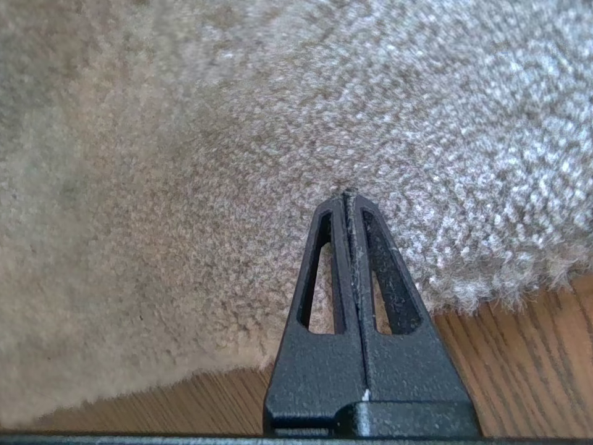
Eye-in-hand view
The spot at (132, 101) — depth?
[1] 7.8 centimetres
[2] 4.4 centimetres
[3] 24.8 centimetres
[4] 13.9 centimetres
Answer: [4]
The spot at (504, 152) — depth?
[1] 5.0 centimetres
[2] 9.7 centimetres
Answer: [2]
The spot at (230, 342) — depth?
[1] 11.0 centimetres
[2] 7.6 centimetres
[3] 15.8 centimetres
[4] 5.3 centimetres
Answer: [3]
